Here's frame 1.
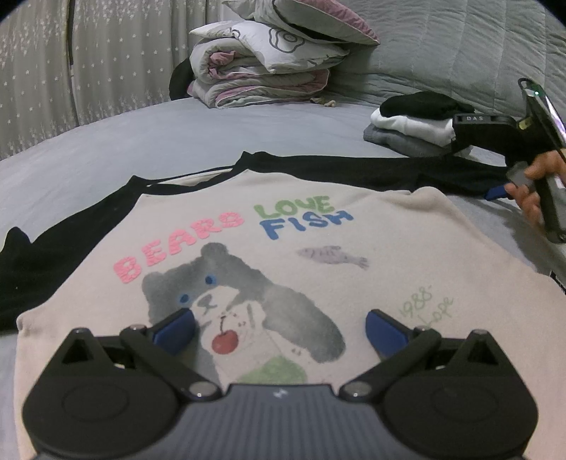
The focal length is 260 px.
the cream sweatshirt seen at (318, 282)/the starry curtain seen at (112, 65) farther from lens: the starry curtain
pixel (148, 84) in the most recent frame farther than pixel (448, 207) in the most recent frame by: 146.2cm
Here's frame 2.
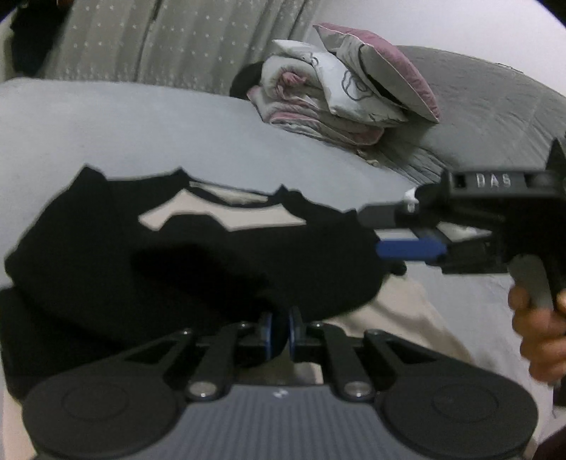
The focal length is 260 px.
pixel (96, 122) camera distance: 40.1cm
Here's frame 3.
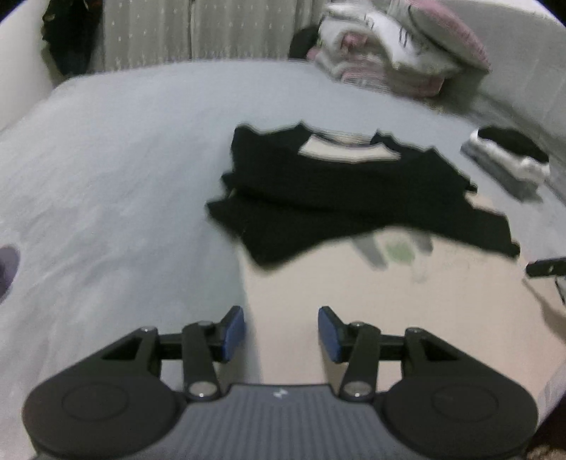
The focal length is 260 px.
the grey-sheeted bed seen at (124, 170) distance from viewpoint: 28.8cm
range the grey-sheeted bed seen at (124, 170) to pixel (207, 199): 14.2cm
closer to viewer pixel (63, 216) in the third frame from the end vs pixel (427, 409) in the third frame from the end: pixel (427, 409) in the third frame from the end
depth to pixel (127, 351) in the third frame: 7.9cm
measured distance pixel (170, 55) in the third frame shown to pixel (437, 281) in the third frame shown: 248.0cm
